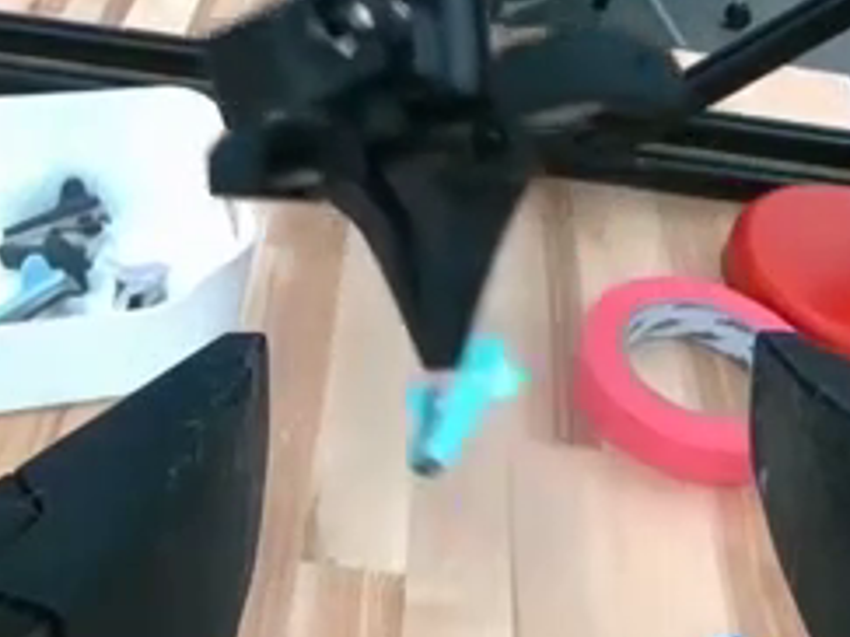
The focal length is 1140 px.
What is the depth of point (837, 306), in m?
0.59
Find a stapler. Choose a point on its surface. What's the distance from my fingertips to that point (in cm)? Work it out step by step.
Where the fingertips would meet: pixel (518, 381), depth: about 11.0 cm
Stapler: pixel (470, 393), depth: about 42.3 cm
Ahead = object depth - fingertip depth = 42.3 - 11.0 = 31.3 cm
Right of the fingertips: about 1.1 cm
Down from the fingertips: about 5.9 cm
Straight-line distance = sqrt(ahead^2 + right^2 + down^2) = sqrt(31.3^2 + 1.1^2 + 5.9^2) = 31.9 cm
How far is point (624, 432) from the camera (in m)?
0.53
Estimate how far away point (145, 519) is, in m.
0.07
